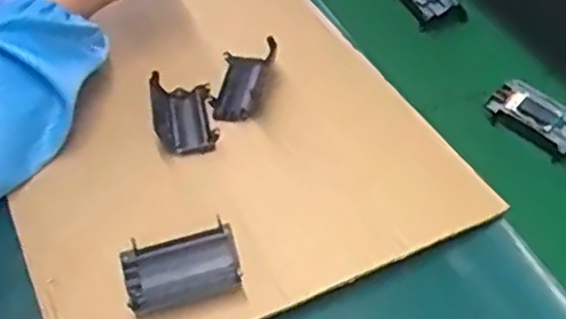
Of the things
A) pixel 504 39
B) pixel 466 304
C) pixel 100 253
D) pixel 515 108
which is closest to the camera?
pixel 466 304

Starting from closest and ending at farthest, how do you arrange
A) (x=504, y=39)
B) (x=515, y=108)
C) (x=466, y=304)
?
(x=466, y=304), (x=515, y=108), (x=504, y=39)

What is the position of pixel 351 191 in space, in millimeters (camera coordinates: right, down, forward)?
(46, 21, 508)

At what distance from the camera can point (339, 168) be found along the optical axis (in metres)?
0.522

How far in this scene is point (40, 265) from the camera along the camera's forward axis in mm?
496

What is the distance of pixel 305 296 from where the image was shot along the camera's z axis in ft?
1.497

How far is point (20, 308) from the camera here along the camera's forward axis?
0.477m

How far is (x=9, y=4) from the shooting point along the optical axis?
55.3cm

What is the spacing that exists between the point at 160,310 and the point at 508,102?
0.304m

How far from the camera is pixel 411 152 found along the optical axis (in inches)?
20.31

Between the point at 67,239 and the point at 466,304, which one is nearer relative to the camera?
the point at 466,304

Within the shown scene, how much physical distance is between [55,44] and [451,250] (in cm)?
32.3

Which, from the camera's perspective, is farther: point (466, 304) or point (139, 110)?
point (139, 110)

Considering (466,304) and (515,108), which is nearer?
(466,304)

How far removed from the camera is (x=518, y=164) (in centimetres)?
54.6

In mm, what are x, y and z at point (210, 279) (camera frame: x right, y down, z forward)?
(-45, 74, 464)

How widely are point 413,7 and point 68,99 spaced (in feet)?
1.030

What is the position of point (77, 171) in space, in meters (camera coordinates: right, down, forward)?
(-0.155, 0.009, 0.562)

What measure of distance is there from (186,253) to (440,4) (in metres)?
0.345

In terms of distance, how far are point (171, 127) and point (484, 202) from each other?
23.6 cm

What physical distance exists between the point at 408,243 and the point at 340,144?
0.093 m

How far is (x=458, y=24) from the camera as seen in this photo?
668 mm

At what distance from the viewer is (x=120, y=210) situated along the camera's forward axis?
0.530 metres
